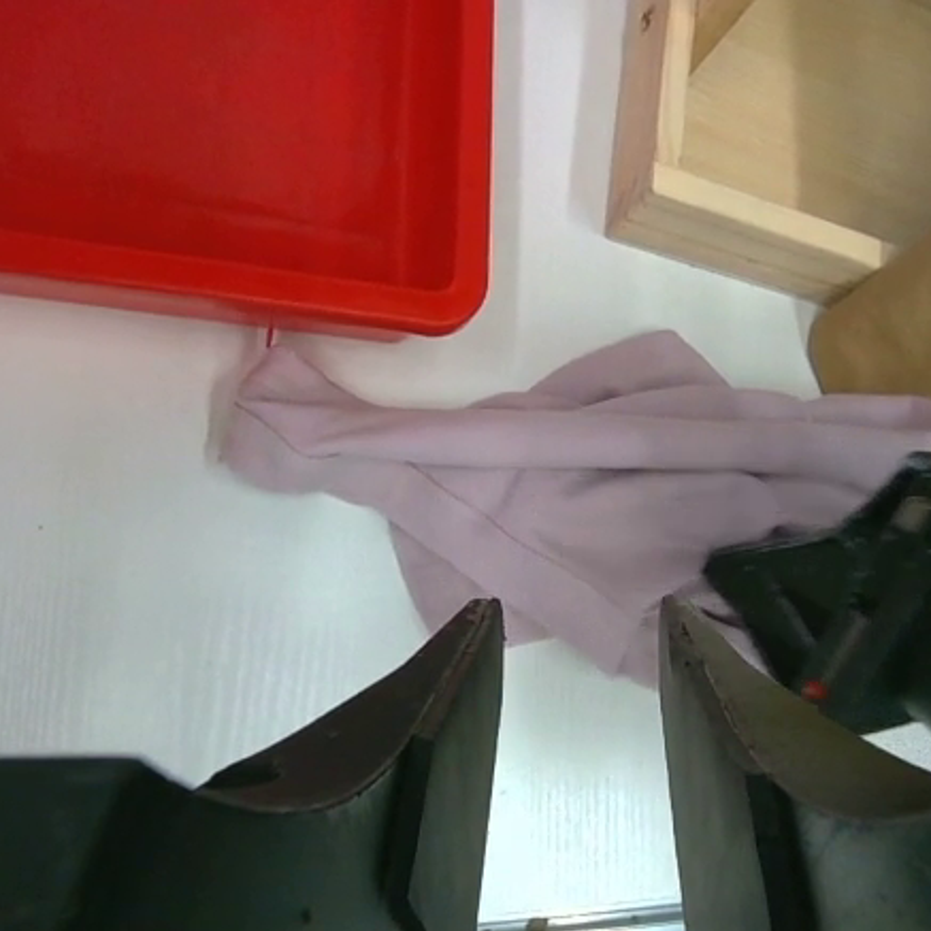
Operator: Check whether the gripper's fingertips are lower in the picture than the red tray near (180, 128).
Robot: Yes.
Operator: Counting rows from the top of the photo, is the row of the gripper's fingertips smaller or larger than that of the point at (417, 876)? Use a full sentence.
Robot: The row number is smaller for the gripper's fingertips.
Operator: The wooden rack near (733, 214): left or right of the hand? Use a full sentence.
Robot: With the gripper as reference, the wooden rack near (733, 214) sits to the right.
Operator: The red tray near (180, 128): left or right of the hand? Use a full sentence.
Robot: With the gripper as reference, the red tray near (180, 128) sits to the left.
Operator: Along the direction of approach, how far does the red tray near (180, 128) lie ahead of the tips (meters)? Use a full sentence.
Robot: Only counting the approach direction, the red tray near (180, 128) is forward of the fingertip plane by 0.264 m.
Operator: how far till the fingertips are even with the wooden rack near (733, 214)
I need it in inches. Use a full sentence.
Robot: The gripper's remaining advance to be level with the wooden rack near (733, 214) is 10.9 in.
